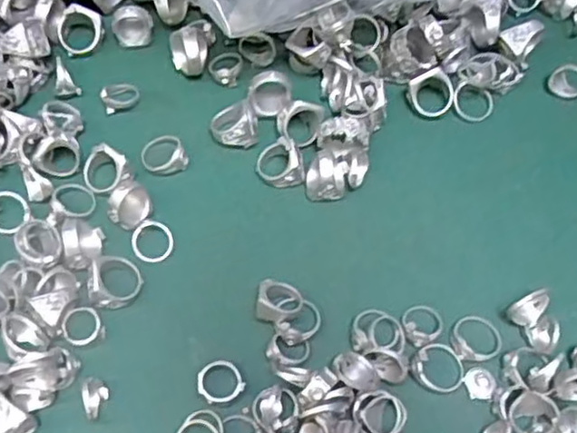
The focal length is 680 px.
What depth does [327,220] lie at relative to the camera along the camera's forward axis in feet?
1.250

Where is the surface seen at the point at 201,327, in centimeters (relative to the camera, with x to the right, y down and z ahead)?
(-4.5, 5.7, 35.0)

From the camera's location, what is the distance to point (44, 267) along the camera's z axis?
1.117 ft

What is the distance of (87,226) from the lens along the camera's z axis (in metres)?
0.363

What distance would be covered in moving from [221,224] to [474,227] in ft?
0.456

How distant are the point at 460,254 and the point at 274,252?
100 mm

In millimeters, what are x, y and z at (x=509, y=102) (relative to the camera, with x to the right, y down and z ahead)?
(132, -68, 424)

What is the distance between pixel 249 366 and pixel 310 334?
0.035m

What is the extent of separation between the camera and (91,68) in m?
0.419

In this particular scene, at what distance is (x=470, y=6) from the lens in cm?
43.4

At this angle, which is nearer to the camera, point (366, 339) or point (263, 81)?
point (366, 339)

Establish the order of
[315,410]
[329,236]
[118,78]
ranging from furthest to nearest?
[118,78]
[329,236]
[315,410]

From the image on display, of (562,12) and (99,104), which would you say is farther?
(562,12)

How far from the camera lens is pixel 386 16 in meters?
0.432

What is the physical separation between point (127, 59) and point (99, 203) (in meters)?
0.103

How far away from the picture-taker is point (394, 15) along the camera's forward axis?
1.419 feet

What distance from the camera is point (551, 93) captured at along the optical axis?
0.430m

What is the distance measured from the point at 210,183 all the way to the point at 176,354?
0.102 meters

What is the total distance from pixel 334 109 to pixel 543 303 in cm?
16.0

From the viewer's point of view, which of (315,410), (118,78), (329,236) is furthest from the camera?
(118,78)

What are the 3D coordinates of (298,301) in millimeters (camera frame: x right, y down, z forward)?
(5, 44, 355)

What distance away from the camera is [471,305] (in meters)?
0.364

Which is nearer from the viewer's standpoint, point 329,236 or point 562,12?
point 329,236
